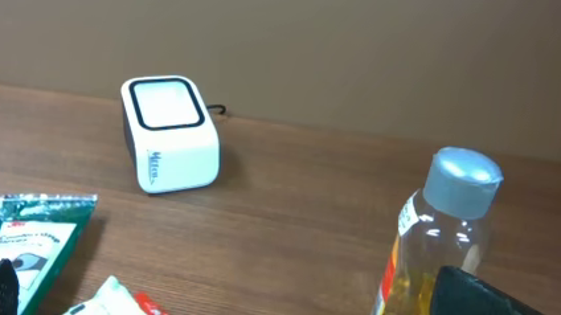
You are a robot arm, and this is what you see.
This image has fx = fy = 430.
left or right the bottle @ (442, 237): right
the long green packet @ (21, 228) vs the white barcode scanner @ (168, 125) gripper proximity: the long green packet
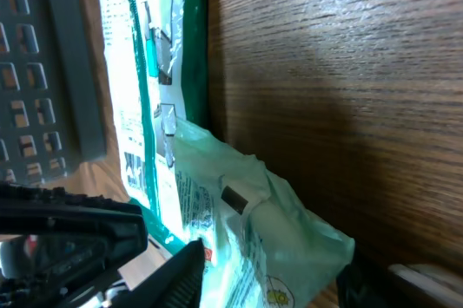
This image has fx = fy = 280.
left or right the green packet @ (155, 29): left
